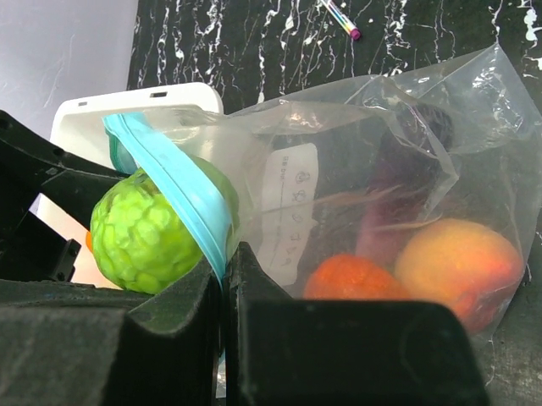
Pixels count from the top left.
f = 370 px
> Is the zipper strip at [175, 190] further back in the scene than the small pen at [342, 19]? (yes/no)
No
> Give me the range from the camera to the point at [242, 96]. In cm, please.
53.4 cm
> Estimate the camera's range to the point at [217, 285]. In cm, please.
11.2 cm
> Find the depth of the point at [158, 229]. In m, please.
0.153 m
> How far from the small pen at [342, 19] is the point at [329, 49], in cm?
3.6 cm
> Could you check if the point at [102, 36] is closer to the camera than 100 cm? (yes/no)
Yes
